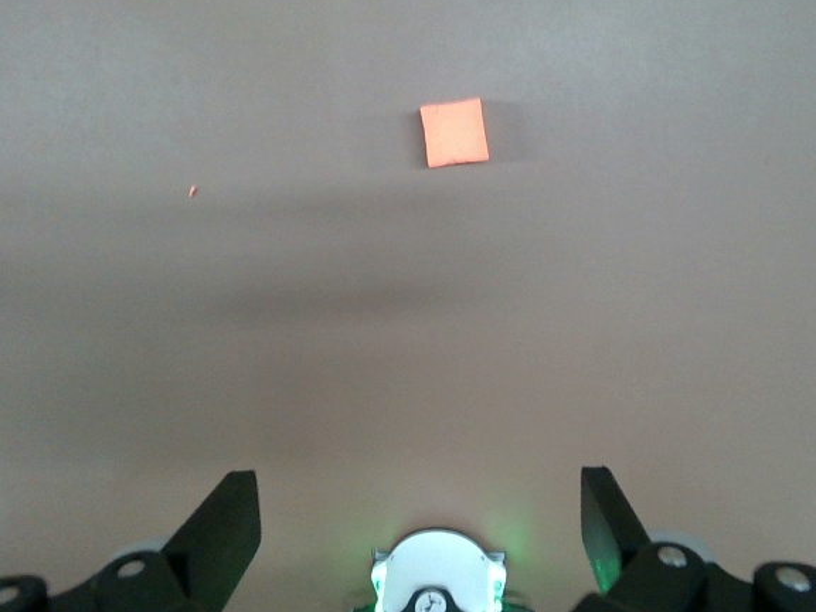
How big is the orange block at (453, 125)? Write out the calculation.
Actual size ≈ 6.3 cm
Endpoints: (450, 103), (458, 163)
Size in the image = √((458 − 450)² + (163 − 103)²) = 61 px
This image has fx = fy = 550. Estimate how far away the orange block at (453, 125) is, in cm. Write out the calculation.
Distance from the camera = focal length × actual size / size in the image = 550 × 6.3 / 61 = 56.8 cm
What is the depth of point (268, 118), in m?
0.602
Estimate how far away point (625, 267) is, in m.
0.637
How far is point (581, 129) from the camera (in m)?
0.596
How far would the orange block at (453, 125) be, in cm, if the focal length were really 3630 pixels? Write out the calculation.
Distance from the camera = focal length × actual size / size in the image = 3630 × 6.3 / 61 = 374.9 cm
